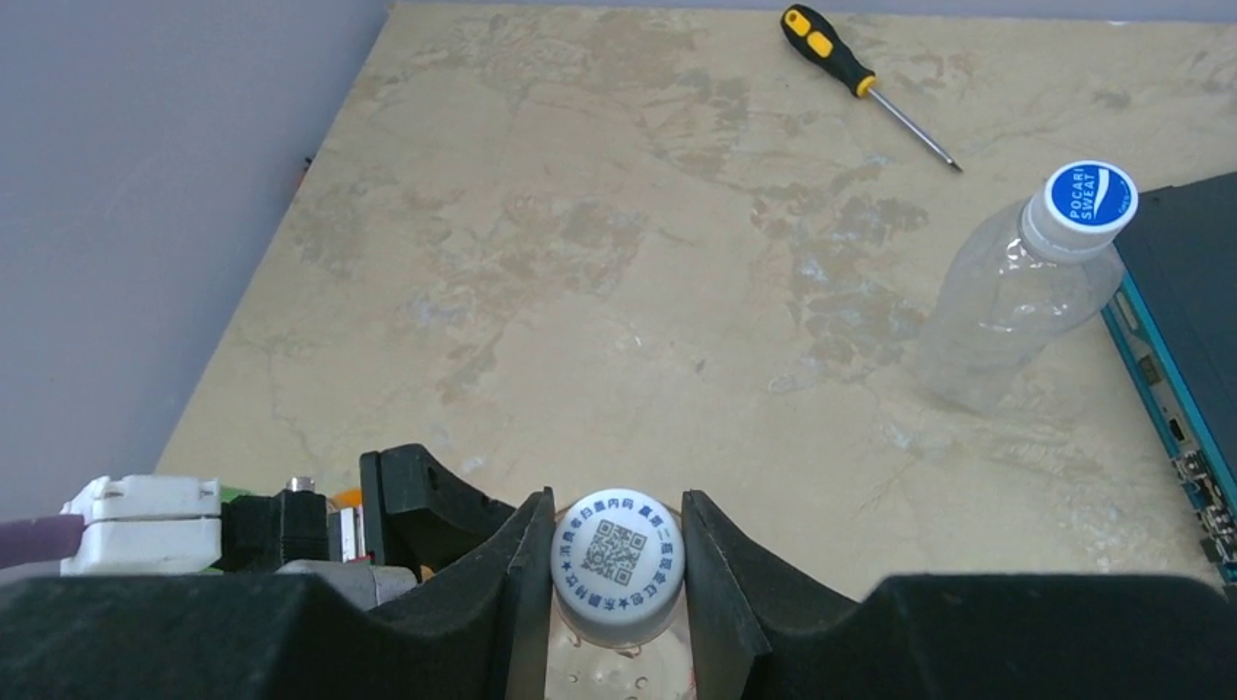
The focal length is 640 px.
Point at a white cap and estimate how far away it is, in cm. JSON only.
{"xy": [616, 557], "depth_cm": 12.9}
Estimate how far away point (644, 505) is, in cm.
13.7
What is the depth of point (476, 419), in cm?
50.8
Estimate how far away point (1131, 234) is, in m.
0.370
